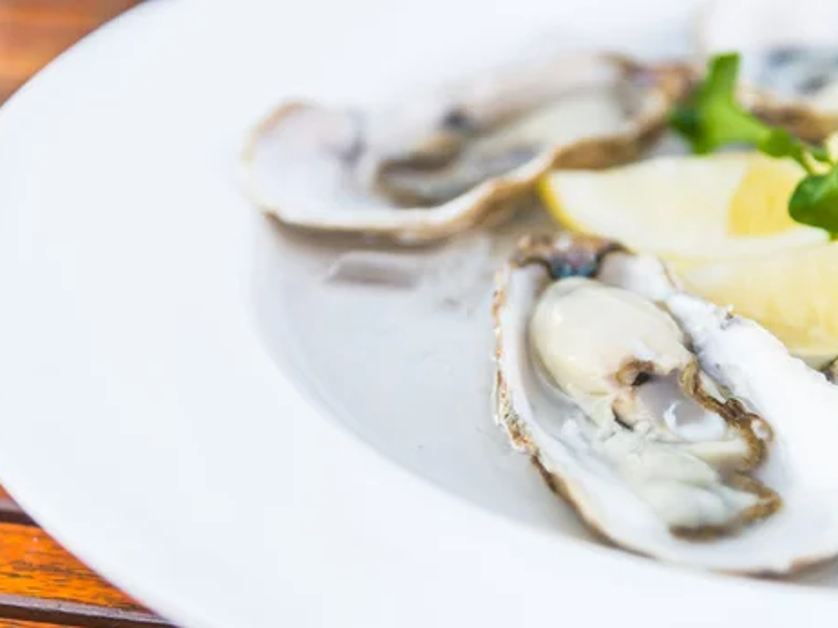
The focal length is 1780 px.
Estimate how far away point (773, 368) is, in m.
0.28
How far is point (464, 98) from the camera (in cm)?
37.8
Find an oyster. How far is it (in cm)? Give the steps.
Location: (455, 147)
Opposite edges: (248, 190), (686, 85)
Apparent size = √((686 − 248)² + (190 − 85)²) = 450 px
Real size ≈ 9.2 cm
Depth = focal length × real size / apparent size = 1780 × 9.2 / 450 = 36.4 cm
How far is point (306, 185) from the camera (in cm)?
34.3
